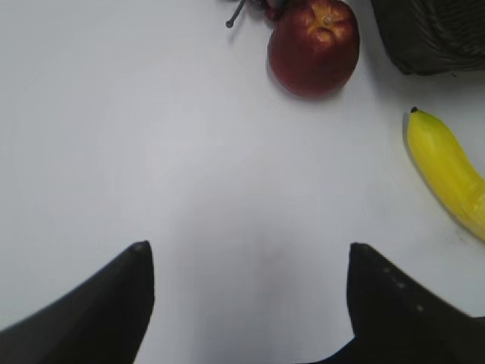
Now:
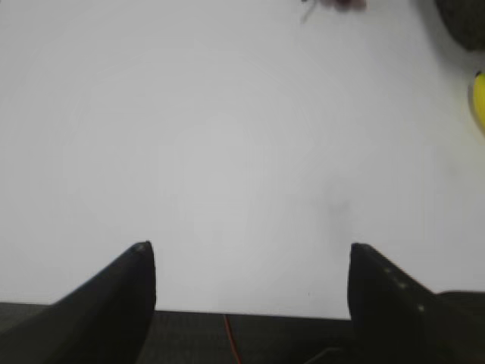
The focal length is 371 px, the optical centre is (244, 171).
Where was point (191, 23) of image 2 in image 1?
[85, 21]
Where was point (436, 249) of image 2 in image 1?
hidden
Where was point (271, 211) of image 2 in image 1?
[205, 264]
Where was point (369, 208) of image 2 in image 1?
[305, 248]
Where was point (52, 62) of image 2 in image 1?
out of view
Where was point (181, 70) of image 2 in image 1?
[81, 94]
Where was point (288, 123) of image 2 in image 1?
[218, 157]
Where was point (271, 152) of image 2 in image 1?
[201, 194]
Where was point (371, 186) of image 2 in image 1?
[308, 223]
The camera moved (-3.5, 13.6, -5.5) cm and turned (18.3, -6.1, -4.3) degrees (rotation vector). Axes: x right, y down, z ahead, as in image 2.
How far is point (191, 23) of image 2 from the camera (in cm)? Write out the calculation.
In image 1: (85, 21)
Lens distortion: small
Corrected for the turn = (85, 21) rotated by (-18.3, 6.1, 4.3) degrees = (146, 141)
Shift in y = 141 − 23 = 118 px
Pixels from centre = 141 − 171 = -30 px
Depth = (focal length × move down − pixels from centre × move ahead) / shift = (371 × 13.6 − (-30) × (-5.5)) / 118 = (5045.6 − 165) / 118 = 4880.6 / 118 = 41.4 cm
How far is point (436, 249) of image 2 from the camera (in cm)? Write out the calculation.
In image 1: hidden, so can't triangulate
Estimated depth ≈ 32.2 cm
